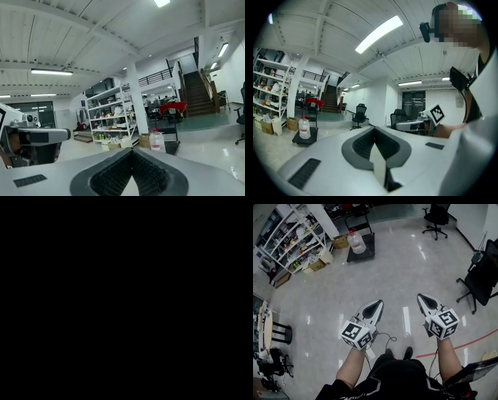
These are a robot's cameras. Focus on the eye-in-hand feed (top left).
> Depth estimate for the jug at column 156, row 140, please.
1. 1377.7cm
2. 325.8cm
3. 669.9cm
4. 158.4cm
4. 158.4cm
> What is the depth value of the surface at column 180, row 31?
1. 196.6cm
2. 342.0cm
1. 196.6cm
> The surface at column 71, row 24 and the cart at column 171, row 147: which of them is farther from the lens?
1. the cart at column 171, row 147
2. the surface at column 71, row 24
1. the cart at column 171, row 147
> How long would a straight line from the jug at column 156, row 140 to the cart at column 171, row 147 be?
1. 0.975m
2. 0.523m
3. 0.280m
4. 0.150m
2. 0.523m
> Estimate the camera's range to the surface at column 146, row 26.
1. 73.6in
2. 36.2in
1. 73.6in
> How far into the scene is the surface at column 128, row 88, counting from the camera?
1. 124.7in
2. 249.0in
1. 124.7in
